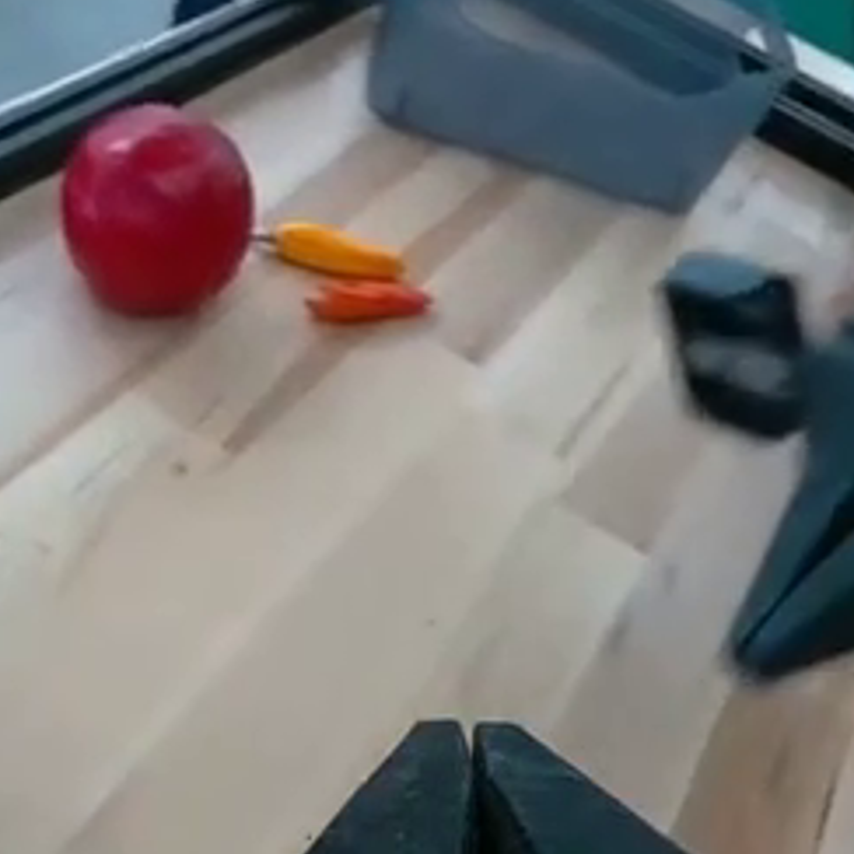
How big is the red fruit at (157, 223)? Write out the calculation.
Real span ≈ 6.9 cm
Opposite edges: (157, 106), (157, 313)
Span in pixels = 313 − 106 = 207 px
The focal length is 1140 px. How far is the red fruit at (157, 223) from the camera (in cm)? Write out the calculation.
Distance from the camera = focal length × real span / span in pixels = 1140 × 6.9 / 207 = 38.0 cm
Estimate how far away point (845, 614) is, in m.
0.250
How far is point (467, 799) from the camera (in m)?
0.086
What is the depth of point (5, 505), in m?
0.339
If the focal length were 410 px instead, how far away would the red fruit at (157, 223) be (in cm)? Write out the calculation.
Distance from the camera = focal length × real span / span in pixels = 410 × 6.9 / 207 = 13.7 cm
